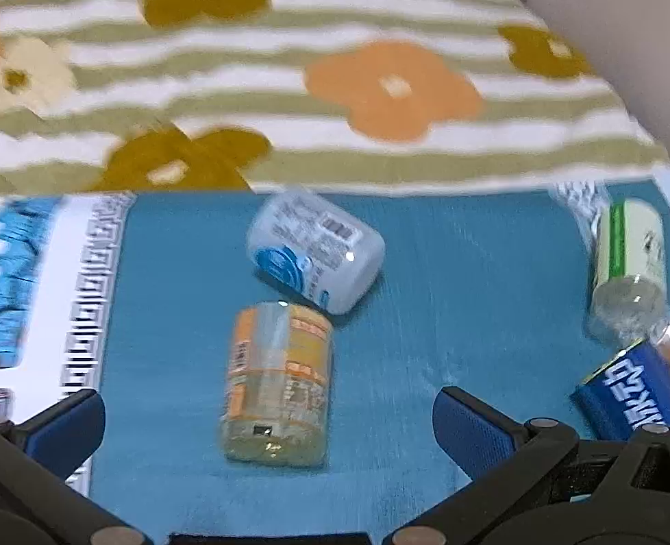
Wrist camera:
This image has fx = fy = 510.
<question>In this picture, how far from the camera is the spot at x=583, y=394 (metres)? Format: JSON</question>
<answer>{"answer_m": 0.310}</answer>
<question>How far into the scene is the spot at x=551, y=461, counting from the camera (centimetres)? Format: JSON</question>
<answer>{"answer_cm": 8.4}</answer>
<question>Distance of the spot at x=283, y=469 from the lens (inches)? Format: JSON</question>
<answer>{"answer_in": 11.3}</answer>
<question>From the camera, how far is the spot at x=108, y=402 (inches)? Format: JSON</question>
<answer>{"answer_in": 11.6}</answer>
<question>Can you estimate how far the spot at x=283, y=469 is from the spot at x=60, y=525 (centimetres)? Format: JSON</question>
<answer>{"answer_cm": 24.2}</answer>
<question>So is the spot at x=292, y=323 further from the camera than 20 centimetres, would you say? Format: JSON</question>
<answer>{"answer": true}</answer>
